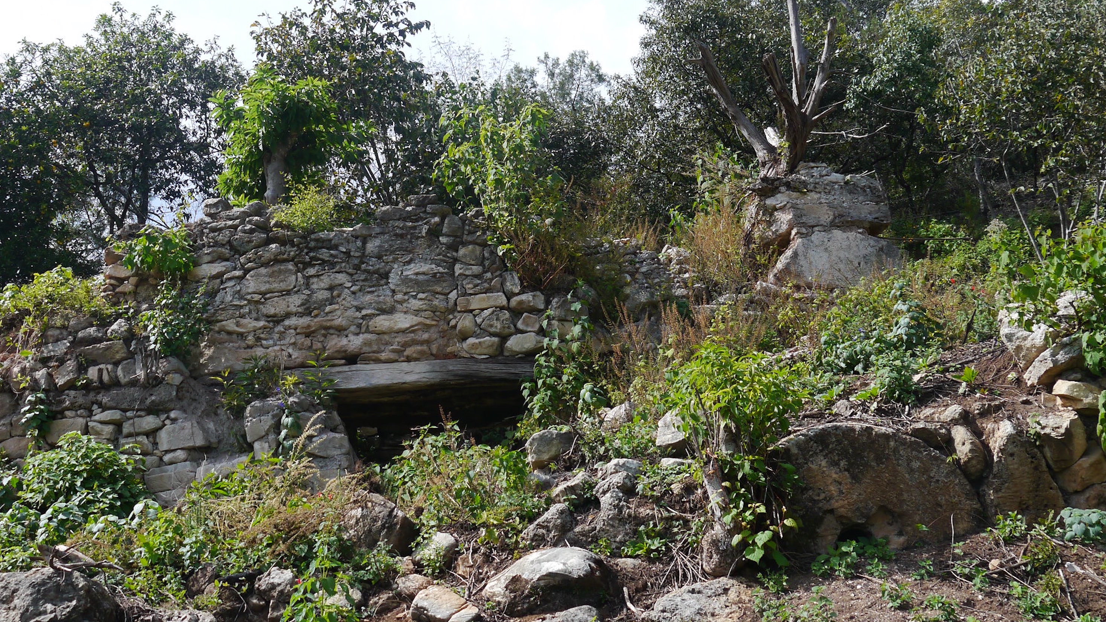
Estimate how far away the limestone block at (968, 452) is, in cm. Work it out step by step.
Edges: (958, 424), (978, 479)
Actual size ~ 33.0 cm
Size in pixels = sqrt((978 - 958)**2 + (479 - 424)**2) = 59 px
Focal length ~ 860 px
Distance = focal length * actual size / size in pixels = 860 * 33.0 / 59 = 481.0 cm
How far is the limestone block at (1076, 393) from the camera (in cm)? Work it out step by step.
Edges: (1051, 391), (1100, 398)
Actual size ~ 27.2 cm
Size in pixels = sqrt((1100 - 1051)**2 + (398 - 391)**2) = 49 px
Distance = focal length * actual size / size in pixels = 860 * 27.2 / 49 = 477.4 cm
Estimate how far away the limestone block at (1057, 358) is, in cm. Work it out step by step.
Edges: (1024, 380), (1082, 346)
Actual size ~ 37.8 cm
Size in pixels = sqrt((1082 - 1024)**2 + (380 - 346)**2) = 67 px
Distance = focal length * actual size / size in pixels = 860 * 37.8 / 67 = 485.2 cm
